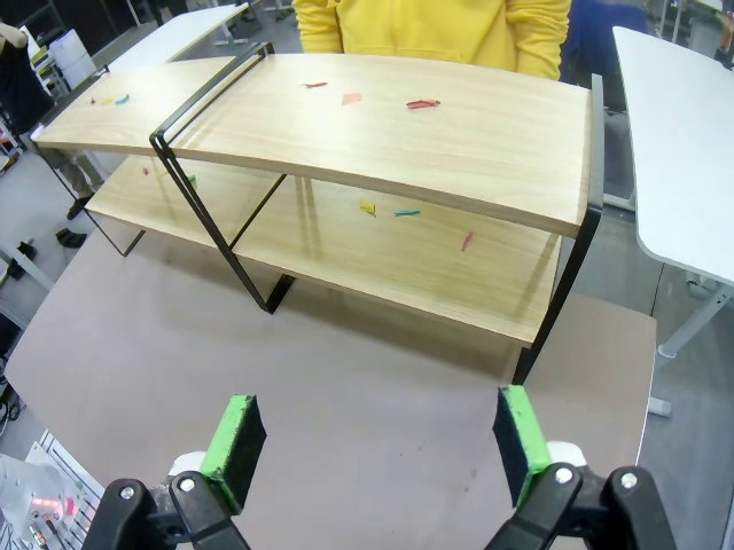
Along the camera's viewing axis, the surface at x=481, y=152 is 30.6 cm out.
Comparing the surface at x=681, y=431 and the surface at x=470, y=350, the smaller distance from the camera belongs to the surface at x=470, y=350.
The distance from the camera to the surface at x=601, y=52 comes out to 162.2 cm.
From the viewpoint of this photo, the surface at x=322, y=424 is 55.3 cm away.
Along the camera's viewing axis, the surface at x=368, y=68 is 40.7 cm out.
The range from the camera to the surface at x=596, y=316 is 56.9 cm.
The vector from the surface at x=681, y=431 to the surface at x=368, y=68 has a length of 142.2 cm.
